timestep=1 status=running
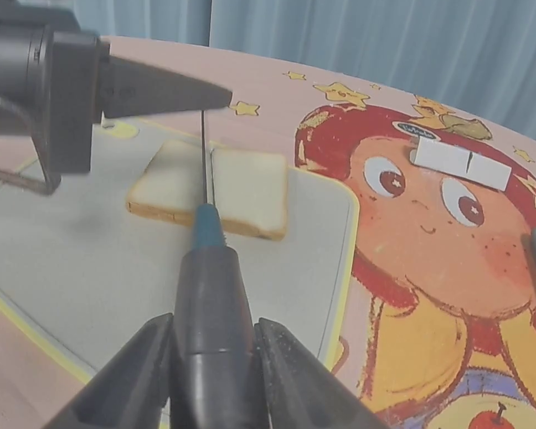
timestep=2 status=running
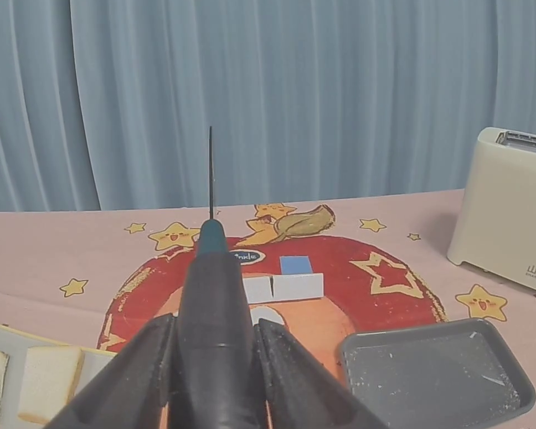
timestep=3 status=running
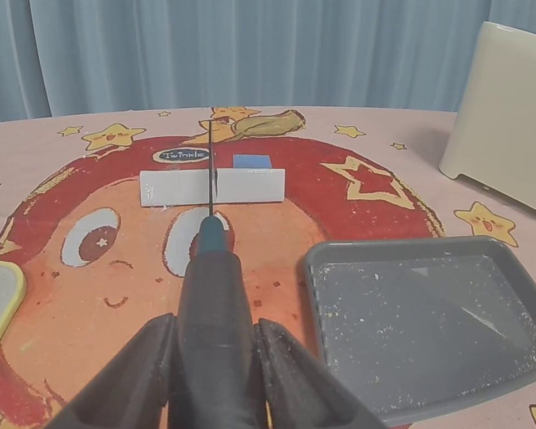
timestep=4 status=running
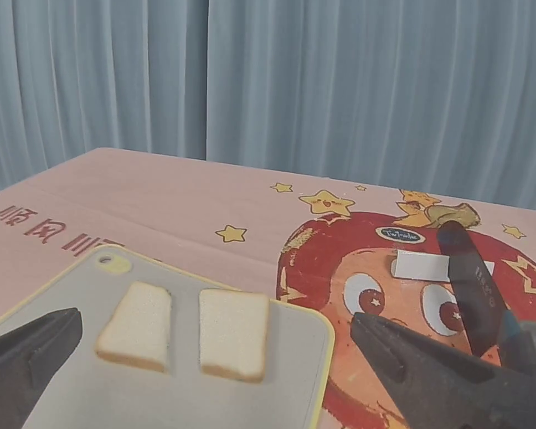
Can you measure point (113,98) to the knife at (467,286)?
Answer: 1306 millimetres
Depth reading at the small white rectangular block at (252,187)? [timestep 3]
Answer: 228 millimetres
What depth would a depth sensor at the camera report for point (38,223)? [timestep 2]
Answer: 454 millimetres
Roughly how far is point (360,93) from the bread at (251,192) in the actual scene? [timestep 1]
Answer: 311 millimetres
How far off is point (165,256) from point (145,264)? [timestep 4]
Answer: 26 millimetres
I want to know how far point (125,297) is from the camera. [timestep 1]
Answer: 137 millimetres
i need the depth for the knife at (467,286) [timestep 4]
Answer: 248 millimetres
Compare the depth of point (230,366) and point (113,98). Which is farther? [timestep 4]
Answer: point (113,98)
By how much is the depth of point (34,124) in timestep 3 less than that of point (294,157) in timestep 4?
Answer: 723 millimetres
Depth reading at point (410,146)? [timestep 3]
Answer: 343 millimetres
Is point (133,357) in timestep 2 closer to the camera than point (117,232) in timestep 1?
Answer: yes
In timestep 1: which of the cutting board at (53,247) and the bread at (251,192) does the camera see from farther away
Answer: the bread
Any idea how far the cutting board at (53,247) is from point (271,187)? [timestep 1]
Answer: 149 millimetres
